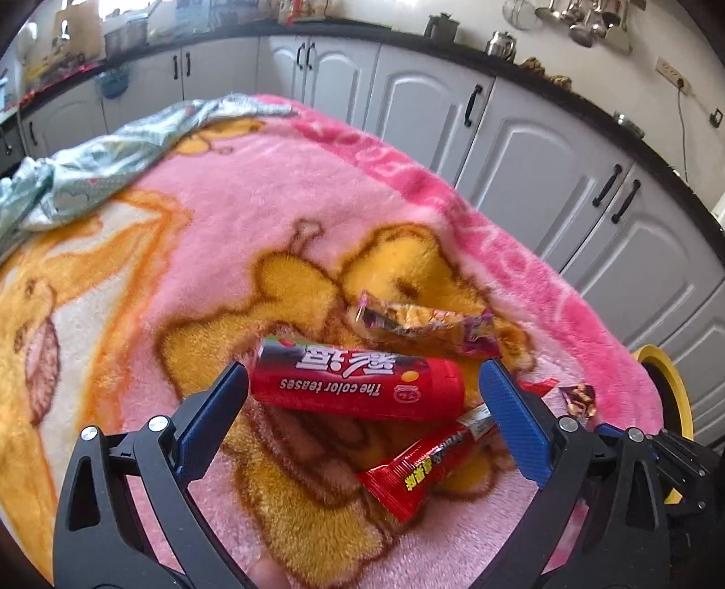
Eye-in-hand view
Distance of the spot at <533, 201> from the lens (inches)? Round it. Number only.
24

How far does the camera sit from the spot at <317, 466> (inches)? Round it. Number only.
4

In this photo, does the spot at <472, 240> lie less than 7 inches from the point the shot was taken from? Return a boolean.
false

